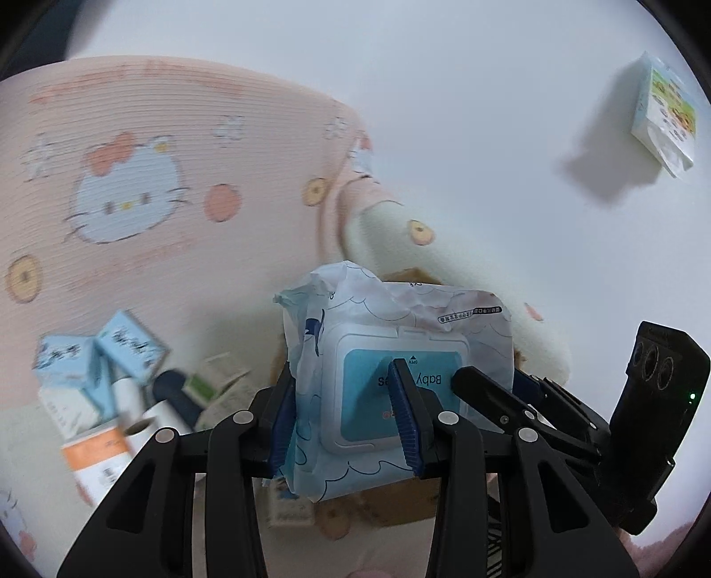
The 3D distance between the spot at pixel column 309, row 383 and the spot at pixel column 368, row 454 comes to 4.6 cm.
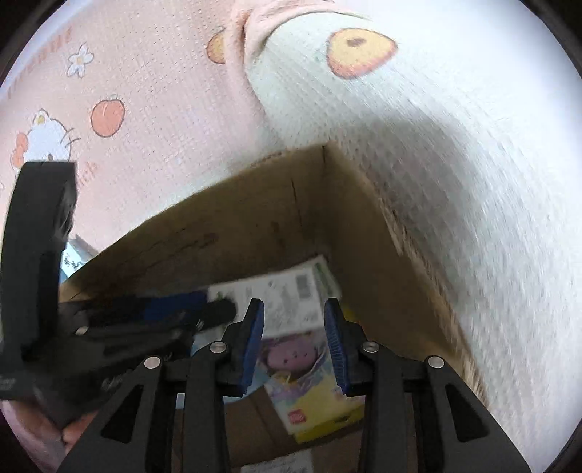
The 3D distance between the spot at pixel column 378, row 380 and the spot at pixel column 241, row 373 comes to 4.8 cm.
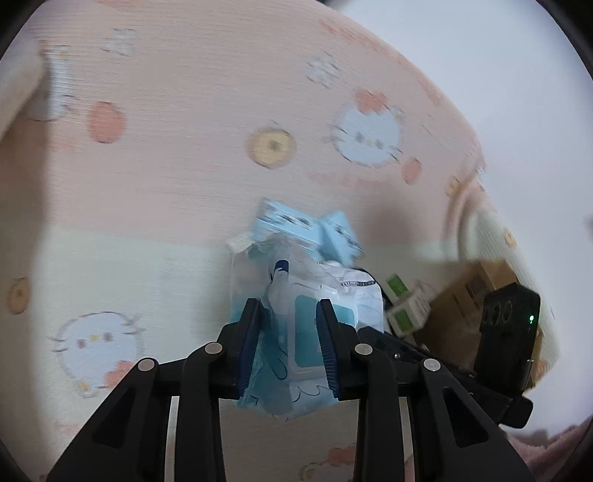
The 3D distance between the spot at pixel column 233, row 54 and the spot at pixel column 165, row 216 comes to 26.6 cm.
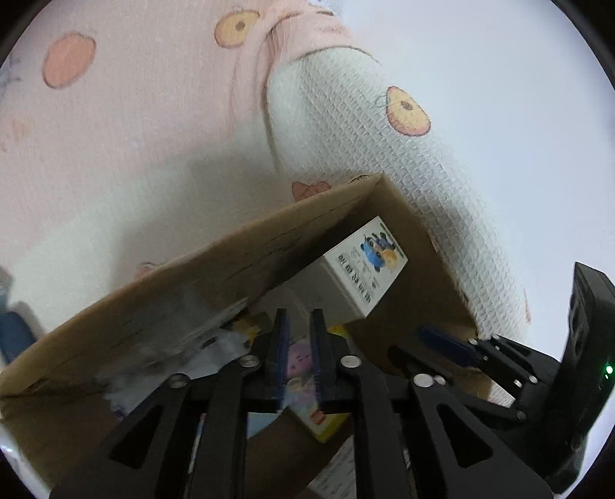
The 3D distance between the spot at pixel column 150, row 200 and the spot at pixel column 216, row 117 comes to 13.3 cm.
